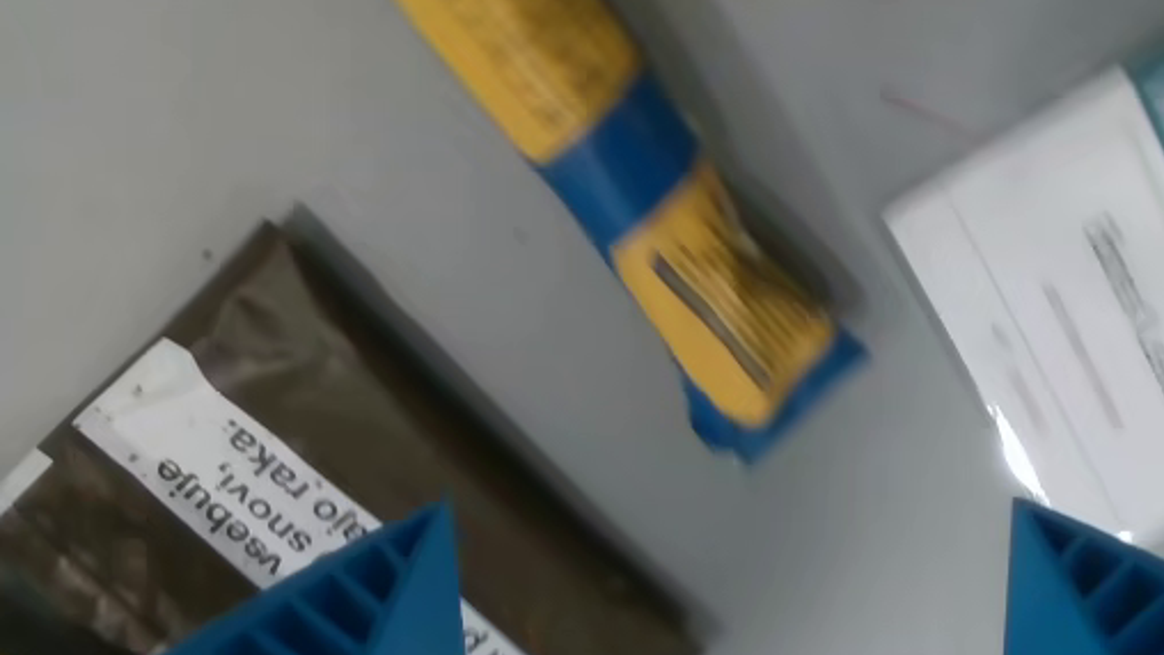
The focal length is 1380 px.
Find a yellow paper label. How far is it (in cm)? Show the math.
Location: (745, 330)
Opposite edges: (653, 212), (792, 388)
Span in the image = √((792 - 653)² + (388 - 212)²) = 224 px
Physical span ≈ 4.9 cm
Distance = focal length · physical span / span in the image = 1380 · 4.9 / 224 = 30.2 cm
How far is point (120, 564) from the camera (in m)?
0.338
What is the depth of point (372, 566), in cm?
13.6
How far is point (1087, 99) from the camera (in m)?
0.302
